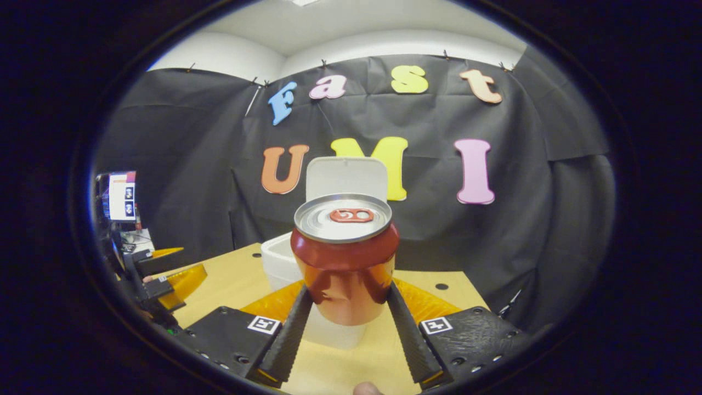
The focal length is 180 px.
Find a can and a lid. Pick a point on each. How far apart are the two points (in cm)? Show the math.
Can: at (344, 239), depth: about 8.0 cm
Lid: at (340, 218), depth: about 9.5 cm
Offset in the image plane: about 1.0 cm
Depth offset = 9.5 - 8.0 = 1.5 cm
Total distance = sqrt(offset in the image plane^2 + depth offset^2) = sqrt(1.0^2 + 1.5^2) = 1.8 cm
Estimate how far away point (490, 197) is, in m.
0.533
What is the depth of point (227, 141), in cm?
89.5
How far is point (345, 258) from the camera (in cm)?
8.1
